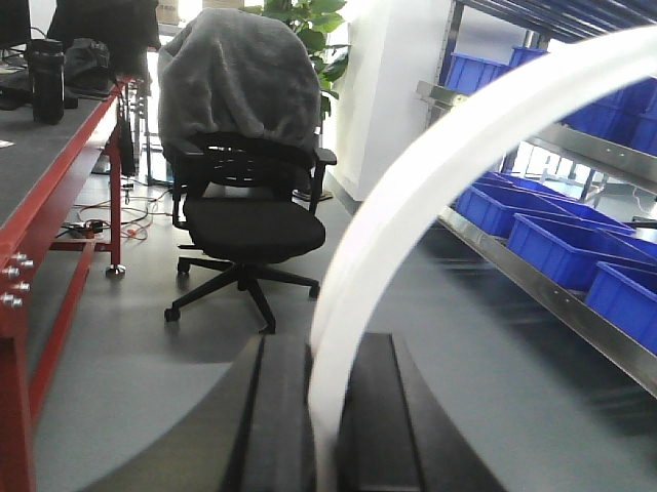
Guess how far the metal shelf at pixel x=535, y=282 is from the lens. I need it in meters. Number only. 1.86
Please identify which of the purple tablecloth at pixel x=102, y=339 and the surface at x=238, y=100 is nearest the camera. not in the image
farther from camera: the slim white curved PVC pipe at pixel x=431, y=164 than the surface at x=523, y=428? no
